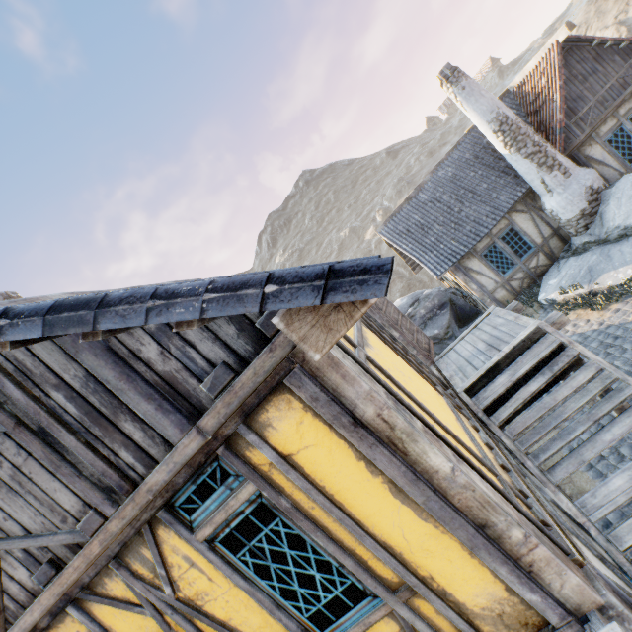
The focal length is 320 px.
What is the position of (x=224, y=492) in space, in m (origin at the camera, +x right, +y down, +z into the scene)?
(-0.71, 1.38, 2.47)

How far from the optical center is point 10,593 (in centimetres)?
258

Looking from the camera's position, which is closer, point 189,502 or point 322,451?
point 322,451

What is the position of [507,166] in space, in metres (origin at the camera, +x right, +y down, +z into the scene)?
(7.37, -5.77, 12.19)

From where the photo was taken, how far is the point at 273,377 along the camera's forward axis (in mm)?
2211

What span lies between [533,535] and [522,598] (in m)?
0.49

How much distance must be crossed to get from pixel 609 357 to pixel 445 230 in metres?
7.13

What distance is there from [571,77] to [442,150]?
61.6 meters

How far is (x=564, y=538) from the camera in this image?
8.91ft

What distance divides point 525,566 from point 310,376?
2.12 meters

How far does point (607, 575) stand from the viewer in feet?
9.78

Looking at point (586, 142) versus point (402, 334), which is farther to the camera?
point (586, 142)

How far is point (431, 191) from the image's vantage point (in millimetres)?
13797

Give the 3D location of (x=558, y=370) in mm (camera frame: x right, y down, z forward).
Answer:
(3608, 816, 4703)

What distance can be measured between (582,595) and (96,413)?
3.73 m

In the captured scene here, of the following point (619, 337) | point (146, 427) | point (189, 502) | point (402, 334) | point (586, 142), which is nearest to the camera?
point (146, 427)

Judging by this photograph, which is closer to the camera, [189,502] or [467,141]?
[189,502]

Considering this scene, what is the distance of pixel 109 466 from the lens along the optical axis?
221 centimetres

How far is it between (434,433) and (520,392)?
11.0ft

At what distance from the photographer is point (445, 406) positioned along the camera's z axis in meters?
4.14

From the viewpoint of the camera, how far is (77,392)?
2.17 metres

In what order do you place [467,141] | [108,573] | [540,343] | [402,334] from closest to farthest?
[108,573]
[540,343]
[402,334]
[467,141]

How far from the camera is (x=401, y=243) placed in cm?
1377
